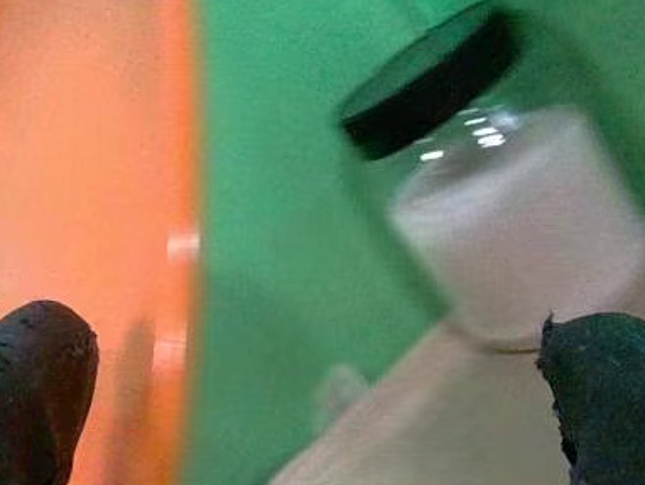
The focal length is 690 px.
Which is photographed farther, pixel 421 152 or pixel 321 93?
pixel 321 93

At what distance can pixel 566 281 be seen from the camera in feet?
1.16

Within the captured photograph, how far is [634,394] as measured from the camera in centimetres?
7.9

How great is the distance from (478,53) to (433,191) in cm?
6.9

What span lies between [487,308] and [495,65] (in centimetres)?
12.7

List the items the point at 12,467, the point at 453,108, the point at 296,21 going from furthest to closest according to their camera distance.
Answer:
the point at 296,21, the point at 453,108, the point at 12,467

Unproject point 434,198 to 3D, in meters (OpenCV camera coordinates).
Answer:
(0.057, -0.022, 0.353)

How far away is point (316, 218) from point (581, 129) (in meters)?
0.16

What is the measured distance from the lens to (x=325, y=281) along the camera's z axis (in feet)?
1.40

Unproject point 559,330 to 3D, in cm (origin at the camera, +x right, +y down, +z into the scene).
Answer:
(3.4, 1.3, 9.9)

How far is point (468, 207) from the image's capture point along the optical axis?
13.67 inches

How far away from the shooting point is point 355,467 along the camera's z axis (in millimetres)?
389

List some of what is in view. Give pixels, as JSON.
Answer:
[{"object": "plate", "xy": [90, 144]}]

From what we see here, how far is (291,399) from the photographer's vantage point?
425 millimetres

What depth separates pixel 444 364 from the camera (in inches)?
16.51

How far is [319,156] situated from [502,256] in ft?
0.43

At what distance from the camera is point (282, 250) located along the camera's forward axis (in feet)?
1.38

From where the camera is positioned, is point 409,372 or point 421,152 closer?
point 421,152
